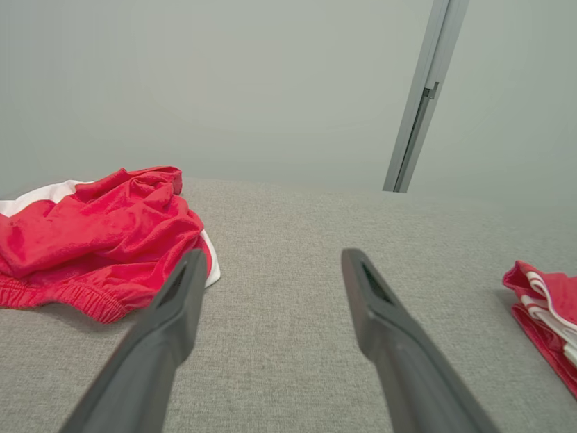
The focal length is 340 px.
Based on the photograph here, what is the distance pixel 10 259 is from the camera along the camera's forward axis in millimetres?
239

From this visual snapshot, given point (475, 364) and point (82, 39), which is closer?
point (475, 364)

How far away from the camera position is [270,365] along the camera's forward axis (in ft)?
0.719

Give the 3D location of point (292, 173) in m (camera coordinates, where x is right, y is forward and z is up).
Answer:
(0.010, 0.825, 0.102)

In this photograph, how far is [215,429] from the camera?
0.183 m

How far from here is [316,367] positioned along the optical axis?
22.2 centimetres

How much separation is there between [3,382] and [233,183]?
34.8 cm

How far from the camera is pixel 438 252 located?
357 millimetres

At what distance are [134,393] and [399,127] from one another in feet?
2.668

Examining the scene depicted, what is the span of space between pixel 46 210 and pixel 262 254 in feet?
0.765

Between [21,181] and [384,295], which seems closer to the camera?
[384,295]

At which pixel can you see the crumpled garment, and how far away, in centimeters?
(60,240), 25.1 centimeters

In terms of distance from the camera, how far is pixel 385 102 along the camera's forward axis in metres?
0.758

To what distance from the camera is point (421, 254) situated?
35.1 cm

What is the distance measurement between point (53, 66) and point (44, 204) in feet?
1.648

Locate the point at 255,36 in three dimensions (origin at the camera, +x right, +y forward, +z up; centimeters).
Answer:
(-6.6, 68.9, 35.7)

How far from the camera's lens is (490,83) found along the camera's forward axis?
0.755m

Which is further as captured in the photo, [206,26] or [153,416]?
[206,26]
